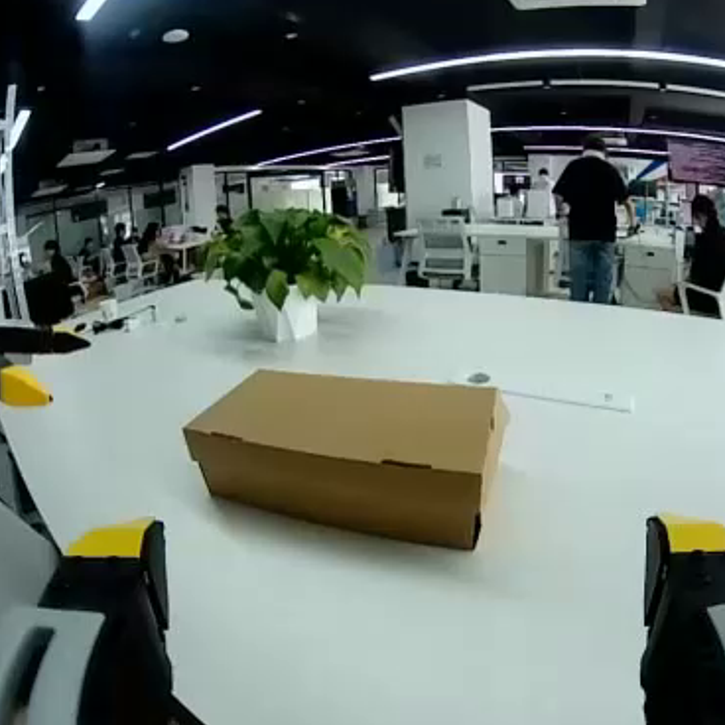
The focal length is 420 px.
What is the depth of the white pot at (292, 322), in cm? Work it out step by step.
Physical span ≈ 13.0 cm
Edges: (259, 320), (315, 310)
Apparent span = √((315 − 259)² + (320 − 310)²) = 57 px
Depth = focal length × physical span / apparent span = 420 × 13.0 / 57 = 95.8 cm
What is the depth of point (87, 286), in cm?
433.4
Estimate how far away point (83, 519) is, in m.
0.340
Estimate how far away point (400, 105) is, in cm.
526.1
